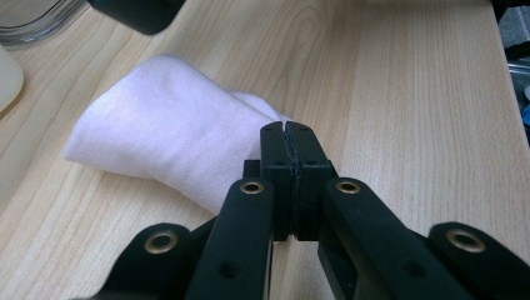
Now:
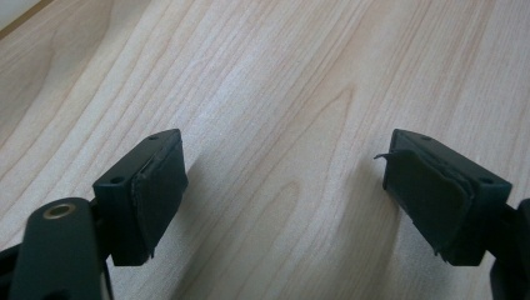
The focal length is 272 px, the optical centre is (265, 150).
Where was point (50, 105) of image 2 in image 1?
out of view
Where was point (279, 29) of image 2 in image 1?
out of view
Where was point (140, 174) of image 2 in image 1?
on the gripper
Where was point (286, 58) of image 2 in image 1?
out of view
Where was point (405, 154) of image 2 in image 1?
on the gripper
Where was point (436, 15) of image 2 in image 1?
out of view
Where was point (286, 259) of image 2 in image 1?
out of view
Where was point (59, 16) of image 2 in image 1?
out of view
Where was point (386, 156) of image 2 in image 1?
on the gripper
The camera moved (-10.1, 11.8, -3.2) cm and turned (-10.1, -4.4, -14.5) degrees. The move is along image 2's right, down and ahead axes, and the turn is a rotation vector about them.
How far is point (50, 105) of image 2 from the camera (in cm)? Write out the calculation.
Same point in image 1: out of view, so can't triangulate
Estimated depth ~ 11.4 cm
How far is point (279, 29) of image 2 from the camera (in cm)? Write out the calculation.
Same point in image 1: out of view, so can't triangulate
Estimated depth ~ 12.8 cm
